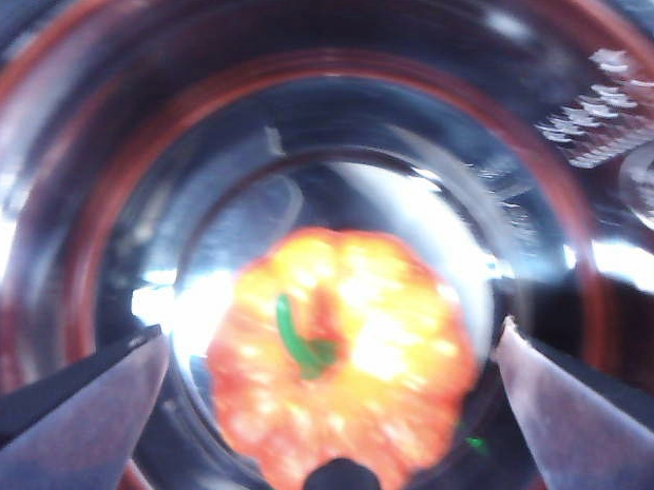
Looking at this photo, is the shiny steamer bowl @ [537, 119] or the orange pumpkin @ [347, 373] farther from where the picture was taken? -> The shiny steamer bowl is the more distant one.
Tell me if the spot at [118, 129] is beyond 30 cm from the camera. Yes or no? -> No.
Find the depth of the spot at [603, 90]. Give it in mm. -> Approximately 132 mm.
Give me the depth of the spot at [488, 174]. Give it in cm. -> 17.8 cm.
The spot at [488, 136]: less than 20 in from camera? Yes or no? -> Yes.
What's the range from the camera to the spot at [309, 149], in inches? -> Close to 7.4 in.
